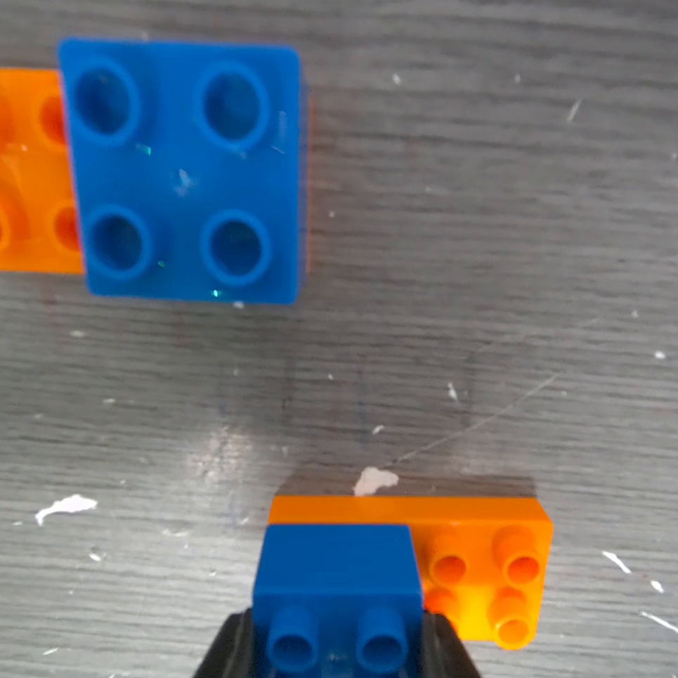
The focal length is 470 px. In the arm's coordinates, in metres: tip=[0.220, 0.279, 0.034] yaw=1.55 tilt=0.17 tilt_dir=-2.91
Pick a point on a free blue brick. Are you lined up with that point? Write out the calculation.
Free blue brick: at (336, 582)
Where the gripper would land: (358, 635)
Offset right in the picture ~ -0.003 m
Offset up in the picture ~ 0.016 m
Picture right, in the arm's axes = (cos(yaw), sin(yaw)) = (cos(1.55), sin(1.55)) = (0.021, 1.000)
Picture up, in the arm's axes = (-sin(yaw), cos(yaw)) = (-1.000, 0.021)
Move = offset right * picture right + offset up * picture up = -0.003 * (0.021, 1.000) + 0.016 * (-1.000, 0.021) = (-0.016, -0.003) m
Target = tip + move = (0.220, 0.279) + (-0.016, -0.003) = (0.204, 0.276) m
Distance to move = sqrt((-0.016)**2 + (-0.003)**2) = 0.016 m
Lined up (within 0.02 m)? 0.016 < 0.02, so yes
